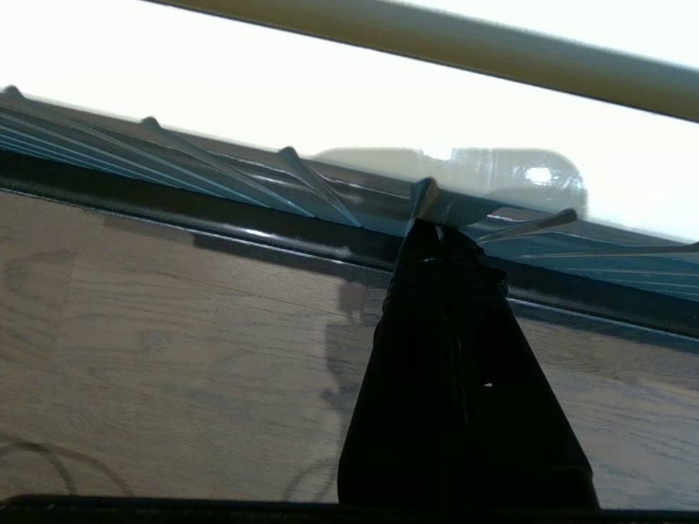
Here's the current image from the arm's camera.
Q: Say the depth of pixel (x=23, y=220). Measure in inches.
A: 20.9 in
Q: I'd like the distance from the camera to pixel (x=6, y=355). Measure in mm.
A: 534 mm
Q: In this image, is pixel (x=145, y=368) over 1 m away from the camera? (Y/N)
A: N
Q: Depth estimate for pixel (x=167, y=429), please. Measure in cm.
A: 51.6 cm
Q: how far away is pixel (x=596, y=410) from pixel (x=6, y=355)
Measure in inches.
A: 24.8 in
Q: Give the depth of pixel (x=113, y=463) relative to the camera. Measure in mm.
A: 523 mm
